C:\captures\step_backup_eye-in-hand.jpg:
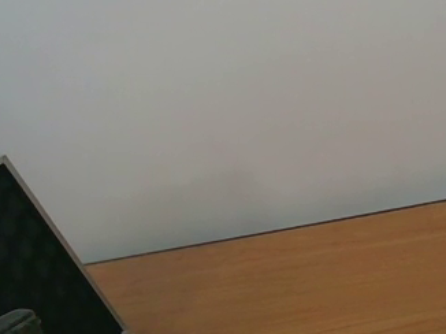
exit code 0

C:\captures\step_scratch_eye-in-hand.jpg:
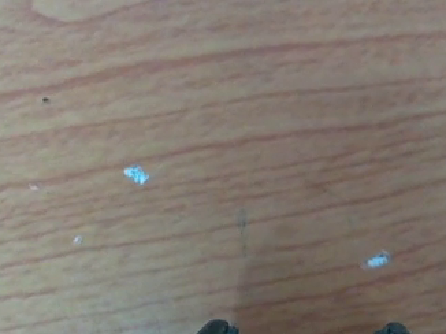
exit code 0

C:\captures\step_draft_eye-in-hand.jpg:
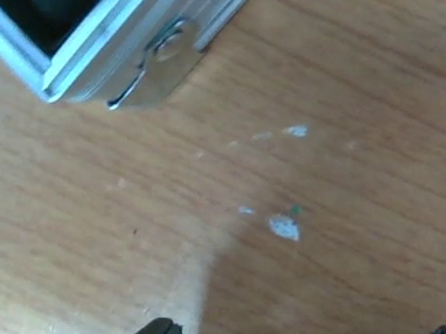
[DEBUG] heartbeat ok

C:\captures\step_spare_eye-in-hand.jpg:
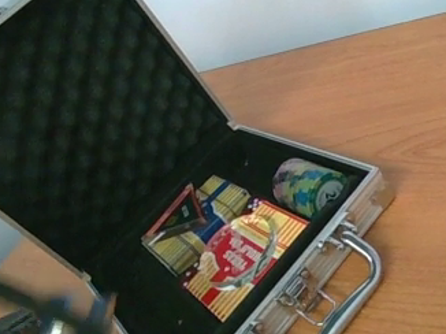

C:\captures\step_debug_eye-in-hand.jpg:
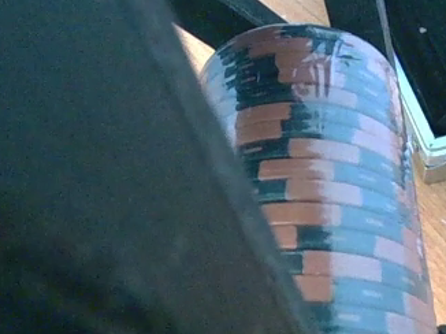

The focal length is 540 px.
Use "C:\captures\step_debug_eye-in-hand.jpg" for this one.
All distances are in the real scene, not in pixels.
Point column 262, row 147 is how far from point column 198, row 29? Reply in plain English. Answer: Roughly 0.040 m.
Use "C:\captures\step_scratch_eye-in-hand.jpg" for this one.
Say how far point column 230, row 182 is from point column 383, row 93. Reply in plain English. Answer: Roughly 0.032 m in a straight line.
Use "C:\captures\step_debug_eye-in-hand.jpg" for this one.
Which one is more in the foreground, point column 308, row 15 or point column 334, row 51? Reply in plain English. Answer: That's point column 334, row 51.
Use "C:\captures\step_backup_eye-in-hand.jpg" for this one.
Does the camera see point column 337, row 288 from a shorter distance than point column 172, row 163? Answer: yes
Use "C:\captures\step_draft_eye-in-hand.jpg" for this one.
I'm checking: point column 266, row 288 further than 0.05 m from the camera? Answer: yes
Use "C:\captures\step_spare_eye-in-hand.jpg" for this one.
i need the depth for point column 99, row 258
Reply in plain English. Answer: It's roughly 0.486 m from the lens.
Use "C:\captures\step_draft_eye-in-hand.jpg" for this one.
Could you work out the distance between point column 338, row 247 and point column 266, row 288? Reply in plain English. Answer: ~0.016 m
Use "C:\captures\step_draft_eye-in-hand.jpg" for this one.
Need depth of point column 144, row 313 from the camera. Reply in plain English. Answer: Maybe 0.111 m.
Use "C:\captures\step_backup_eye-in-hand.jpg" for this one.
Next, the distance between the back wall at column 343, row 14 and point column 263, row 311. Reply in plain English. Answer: Close to 0.291 m.
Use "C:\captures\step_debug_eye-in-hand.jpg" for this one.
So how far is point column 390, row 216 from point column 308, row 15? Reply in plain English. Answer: I get 0.264 m.
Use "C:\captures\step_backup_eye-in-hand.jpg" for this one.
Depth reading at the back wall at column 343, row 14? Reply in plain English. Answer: Roughly 0.485 m from the viewpoint.
